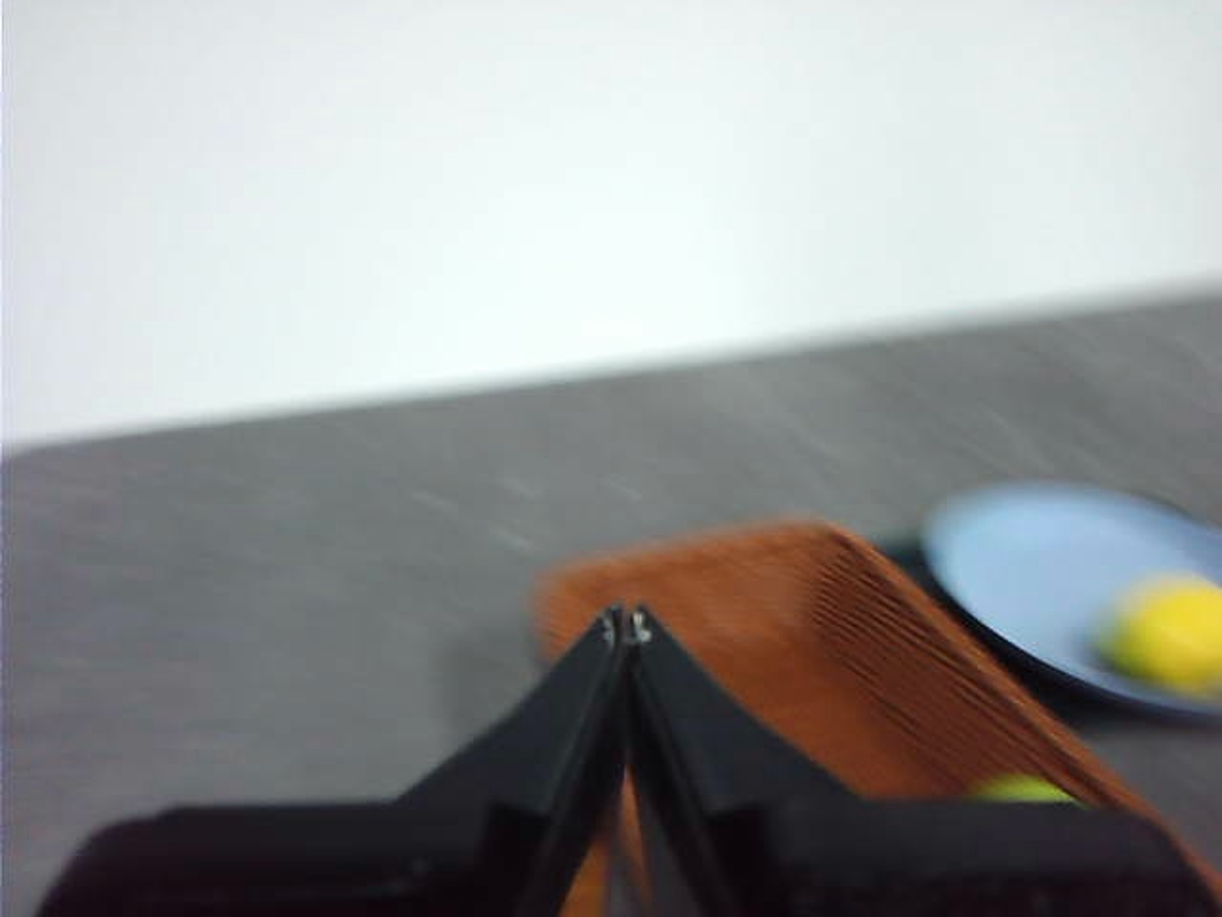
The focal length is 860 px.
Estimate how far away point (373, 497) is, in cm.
64.7
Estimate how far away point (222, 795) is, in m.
0.416
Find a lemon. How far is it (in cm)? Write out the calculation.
Location: (1165, 635)
Endpoints: (1159, 577), (1159, 684)
Apparent size = 684 - 577 = 107 px
True size ≈ 6.0 cm
Distance = focal length × true size / apparent size = 860 × 6.0 / 107 = 48.2 cm
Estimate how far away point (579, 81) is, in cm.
72.5
